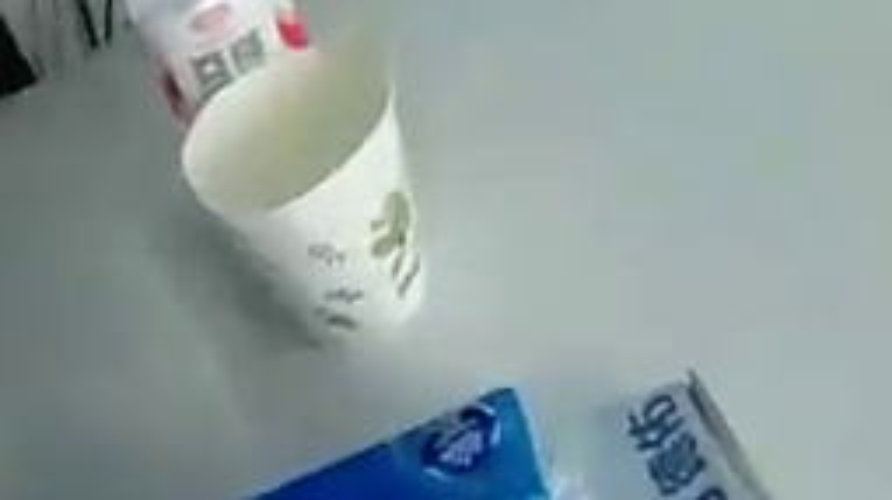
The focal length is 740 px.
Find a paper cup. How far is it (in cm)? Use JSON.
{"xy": [299, 145], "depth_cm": 20.6}
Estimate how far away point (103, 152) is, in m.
0.35
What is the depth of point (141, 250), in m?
0.29
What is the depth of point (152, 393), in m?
0.24
